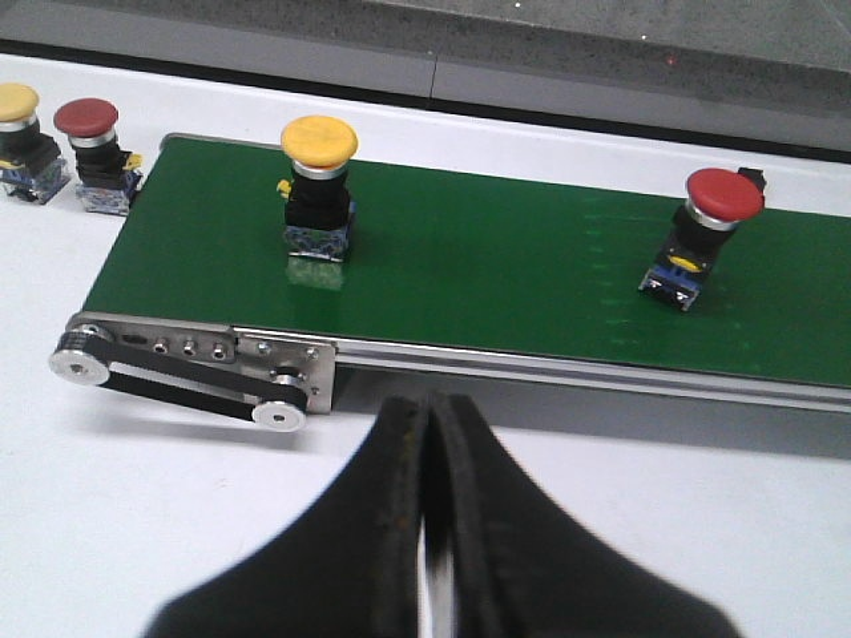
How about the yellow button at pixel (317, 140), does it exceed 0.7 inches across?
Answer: Yep
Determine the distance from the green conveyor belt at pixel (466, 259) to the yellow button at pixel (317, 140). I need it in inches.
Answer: Roughly 4.5 inches in a straight line.
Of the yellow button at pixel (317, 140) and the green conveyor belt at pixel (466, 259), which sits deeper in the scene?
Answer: The green conveyor belt, it's more distant.
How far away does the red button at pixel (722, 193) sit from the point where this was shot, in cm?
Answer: The red button at pixel (722, 193) sits about 32.6 centimeters away.
